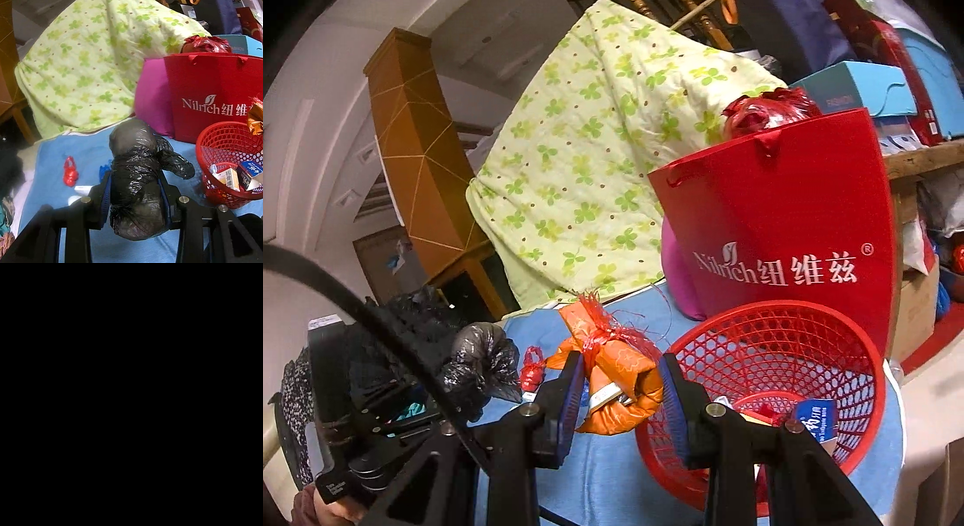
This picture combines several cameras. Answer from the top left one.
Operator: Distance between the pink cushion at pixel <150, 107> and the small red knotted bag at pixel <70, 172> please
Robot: approximately 43.0 centimetres
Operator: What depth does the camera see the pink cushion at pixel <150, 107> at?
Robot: approximately 58.2 centimetres
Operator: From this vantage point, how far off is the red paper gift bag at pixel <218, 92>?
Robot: approximately 29.5 centimetres
